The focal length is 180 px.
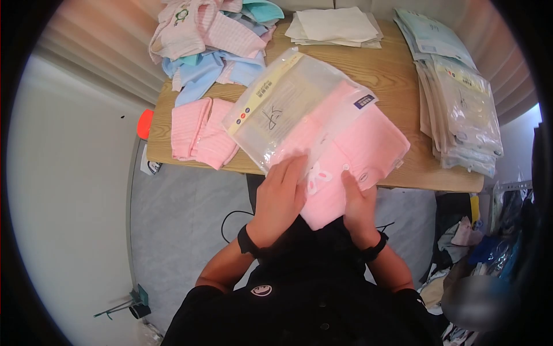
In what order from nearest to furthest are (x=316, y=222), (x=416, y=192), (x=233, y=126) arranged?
(x=316, y=222) → (x=233, y=126) → (x=416, y=192)

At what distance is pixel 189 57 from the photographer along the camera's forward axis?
1.404 ft

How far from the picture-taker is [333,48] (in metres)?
0.420

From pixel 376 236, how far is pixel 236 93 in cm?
49.6

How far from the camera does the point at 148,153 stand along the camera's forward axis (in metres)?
0.520

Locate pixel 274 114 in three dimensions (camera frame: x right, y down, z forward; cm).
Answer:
(-1.0, -11.3, 36.8)

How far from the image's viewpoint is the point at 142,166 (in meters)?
1.572

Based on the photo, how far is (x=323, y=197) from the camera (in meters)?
0.316

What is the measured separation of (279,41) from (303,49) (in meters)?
0.089

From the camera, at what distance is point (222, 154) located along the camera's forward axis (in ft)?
1.360

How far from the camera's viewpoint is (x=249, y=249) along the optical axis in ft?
0.949

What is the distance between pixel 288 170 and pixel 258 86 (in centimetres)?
22.6

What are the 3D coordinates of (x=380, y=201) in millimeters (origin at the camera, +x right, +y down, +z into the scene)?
(644, 219, 970)

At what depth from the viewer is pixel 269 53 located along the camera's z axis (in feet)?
1.523

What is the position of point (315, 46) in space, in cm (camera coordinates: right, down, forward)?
(10.9, -36.2, 43.6)

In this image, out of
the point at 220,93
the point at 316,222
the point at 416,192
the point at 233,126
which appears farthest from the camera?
the point at 416,192

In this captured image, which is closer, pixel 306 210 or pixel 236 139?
pixel 306 210

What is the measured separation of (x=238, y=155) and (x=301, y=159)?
0.641 ft

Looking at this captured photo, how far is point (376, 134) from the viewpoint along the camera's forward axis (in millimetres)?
272

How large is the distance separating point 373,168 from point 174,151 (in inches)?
19.75

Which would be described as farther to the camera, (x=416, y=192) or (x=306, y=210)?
(x=416, y=192)

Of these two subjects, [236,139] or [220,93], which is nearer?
[236,139]

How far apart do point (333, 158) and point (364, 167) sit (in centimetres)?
6.1
